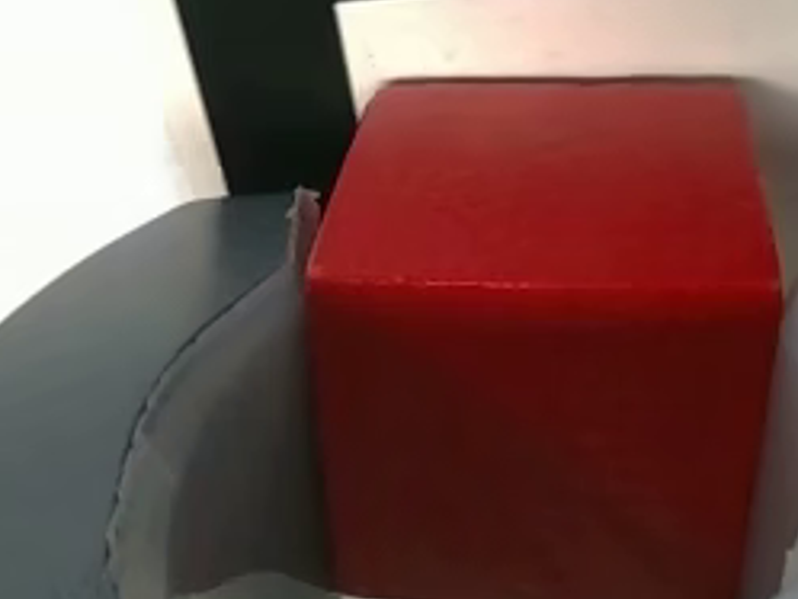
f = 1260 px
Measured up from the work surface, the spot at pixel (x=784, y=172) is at 0.0 centimeters.
